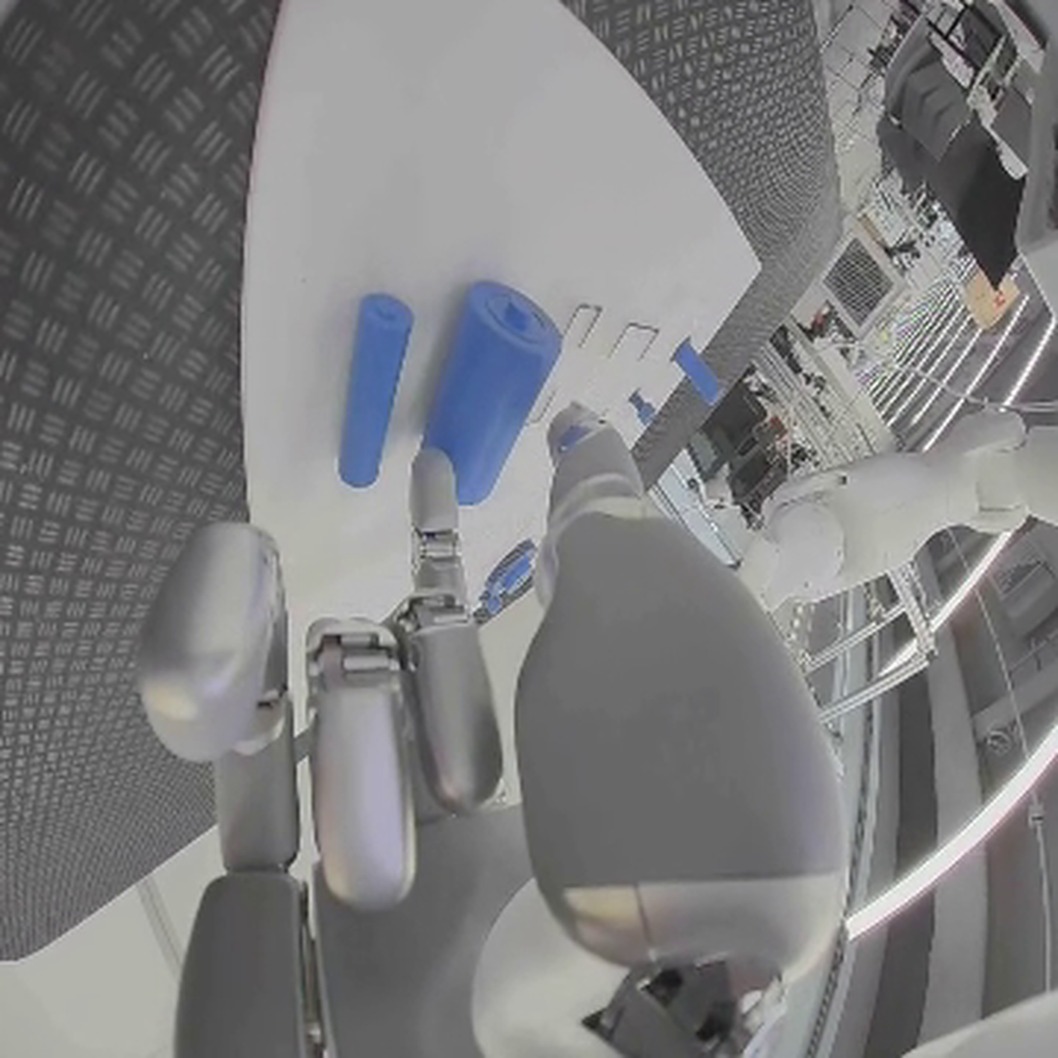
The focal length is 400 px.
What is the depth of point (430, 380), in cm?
13.1
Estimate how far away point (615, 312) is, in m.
0.177
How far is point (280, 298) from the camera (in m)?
0.075
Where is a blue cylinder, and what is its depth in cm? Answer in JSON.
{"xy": [506, 348], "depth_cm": 10.5}
